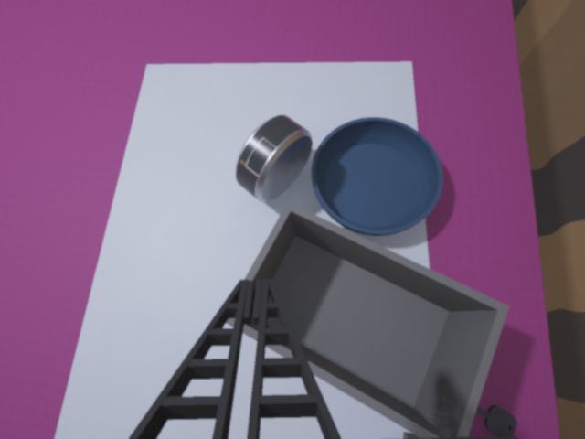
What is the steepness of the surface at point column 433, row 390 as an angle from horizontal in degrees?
90
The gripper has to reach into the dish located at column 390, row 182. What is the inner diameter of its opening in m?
0.123
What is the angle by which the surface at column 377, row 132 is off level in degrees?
67
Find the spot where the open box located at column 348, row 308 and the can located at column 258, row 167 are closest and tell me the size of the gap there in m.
0.035
